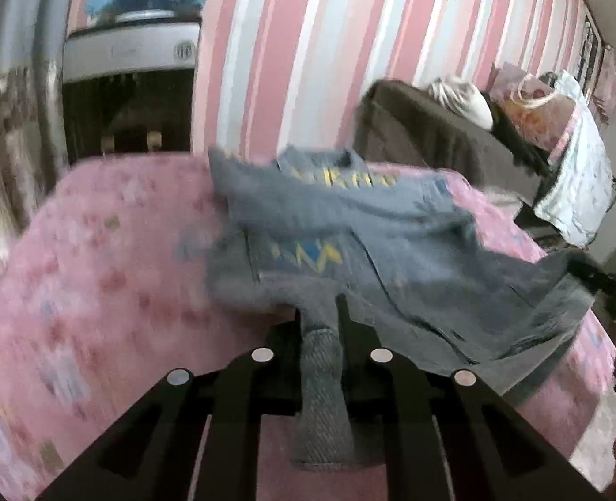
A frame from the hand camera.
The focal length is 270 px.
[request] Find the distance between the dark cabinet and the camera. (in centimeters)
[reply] 45.2 cm
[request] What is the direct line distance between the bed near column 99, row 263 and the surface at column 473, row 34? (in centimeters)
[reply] 155.5 cm
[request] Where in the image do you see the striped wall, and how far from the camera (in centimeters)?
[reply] column 302, row 42, 73.2 cm
